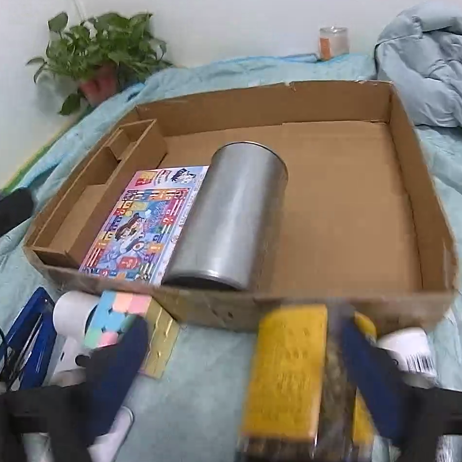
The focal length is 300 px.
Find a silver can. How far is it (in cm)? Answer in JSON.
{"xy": [231, 223], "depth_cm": 22.6}
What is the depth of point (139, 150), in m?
0.395
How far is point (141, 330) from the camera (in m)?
0.107
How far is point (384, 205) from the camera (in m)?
0.299
